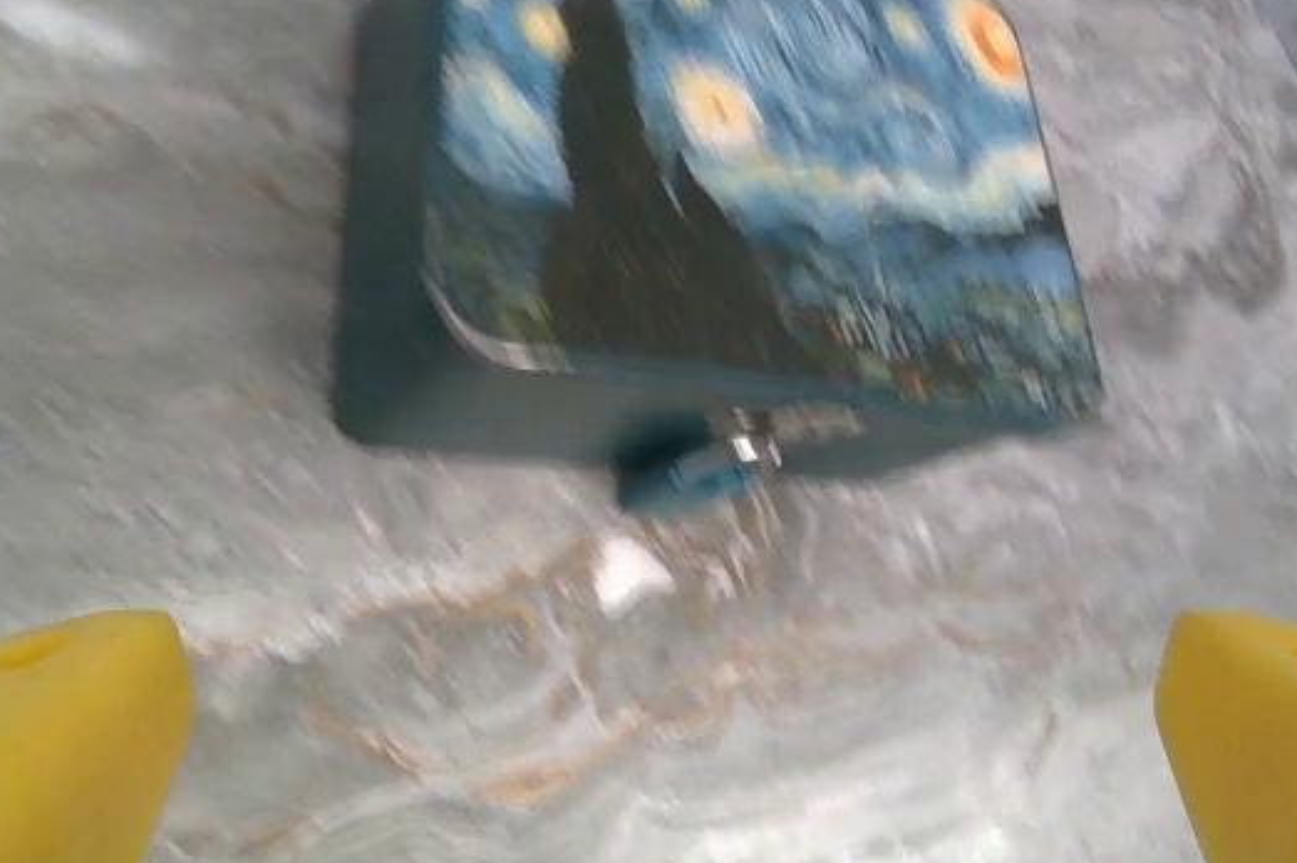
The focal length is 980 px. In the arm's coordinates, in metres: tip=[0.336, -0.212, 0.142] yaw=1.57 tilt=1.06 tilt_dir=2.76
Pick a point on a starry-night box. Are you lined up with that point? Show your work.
Starry-night box: pixel (720, 174)
Going straight down, the gripper lands at: (301, 735)
Error right in the picture ≈ 0.046 m
Error up in the picture ≈ 0.103 m
Picture right, in the arm's axes = (cos(yaw), sin(yaw)) = (cos(1.57), sin(1.57)) = (0.001, 1.000)
Picture up, in the arm's axes = (-sin(yaw), cos(yaw)) = (-1.000, 0.001)
Move = error right · picture right + error up · picture up = 0.046 · (0.001, 1.000) + 0.103 · (-1.000, 0.001) = (-0.103, 0.046) m
New position = tip + move = (0.336, -0.212) + (-0.103, 0.046) = (0.233, -0.166) m
Distance to move = √((-0.103)² + 0.046²) = 0.113 m
Lined up (within 0.02 m)? 0.113 ≥ 0.02, so no
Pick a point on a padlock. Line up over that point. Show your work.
Padlock: pixel (695, 462)
Going straight down, the gripper lands at: (301, 735)
Error right in the picture ≈ 0.070 m
Error up in the picture ≈ 0.059 m
Picture right, in the arm's axes = (cos(yaw), sin(yaw)) = (cos(1.57), sin(1.57)) = (0.001, 1.000)
Picture up, in the arm's axes = (-sin(yaw), cos(yaw)) = (-1.000, 0.001)
Move = error right · picture right + error up · picture up = 0.070 · (0.001, 1.000) + 0.059 · (-1.000, 0.001) = (-0.059, 0.070) m
New position = tip + move = (0.336, -0.212) + (-0.059, 0.070) = (0.277, -0.142) m
Distance to move = √((-0.059)² + 0.070²) = 0.092 m
Lined up already (within 0.02 m)? 0.092 ≥ 0.02, so no
